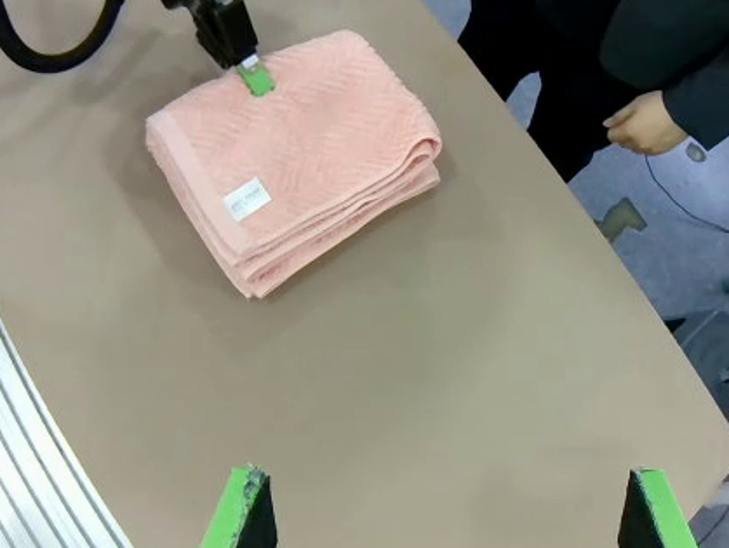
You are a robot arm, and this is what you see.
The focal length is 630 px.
The camera depth at the spot at pixel [414, 211] is 25.8 inches.
Of the spot at pixel [265, 105] and the spot at pixel [674, 173], the lower depth value goes to the spot at pixel [265, 105].
From the camera's viewpoint, the closer of the spot at pixel [717, 355] and the spot at pixel [216, 312] is the spot at pixel [216, 312].
The spot at pixel [86, 91] appears at a camera distance of 24.7 inches.
Seen from the camera, the spot at pixel [512, 446] lies at a depth of 23.6 inches.
